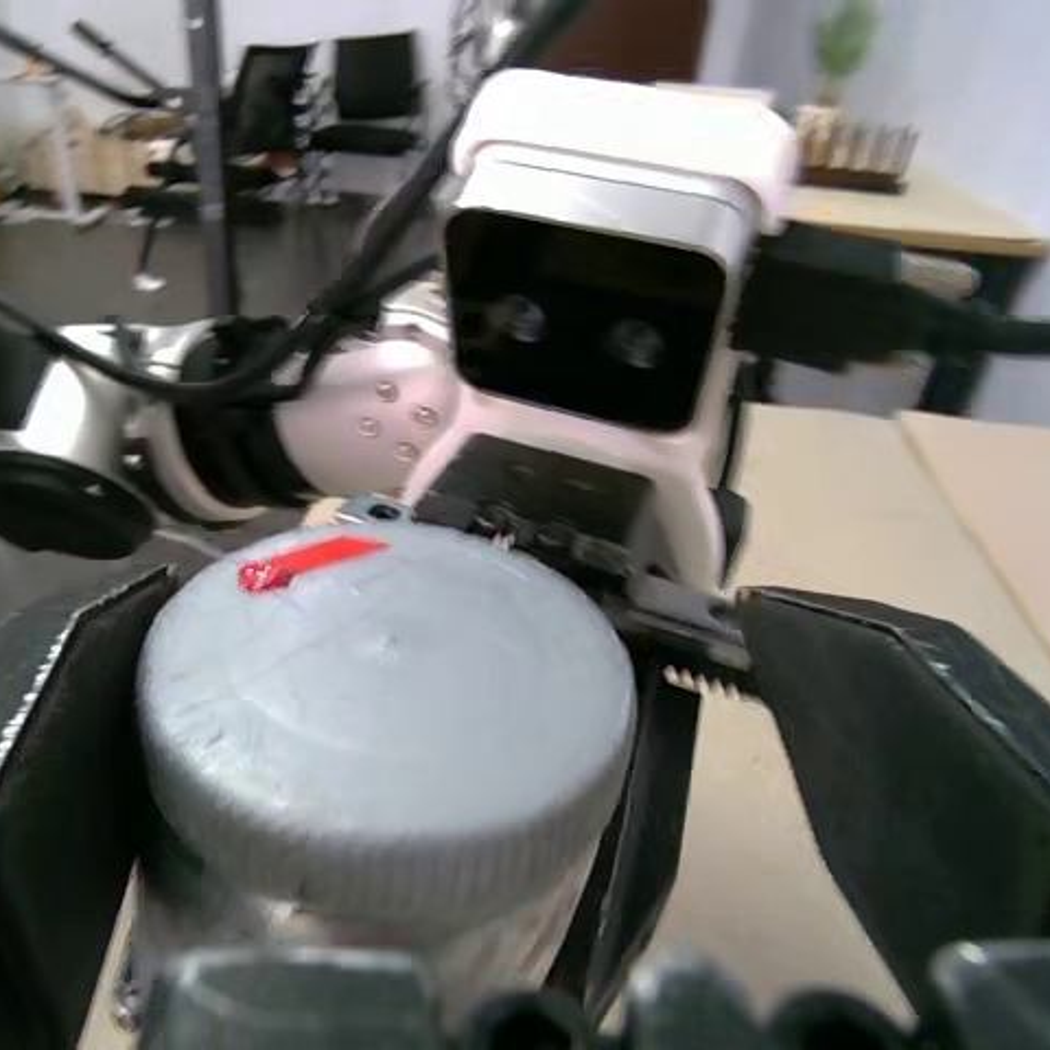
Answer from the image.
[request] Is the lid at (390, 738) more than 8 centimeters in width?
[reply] no
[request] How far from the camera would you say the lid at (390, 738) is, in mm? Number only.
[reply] 74
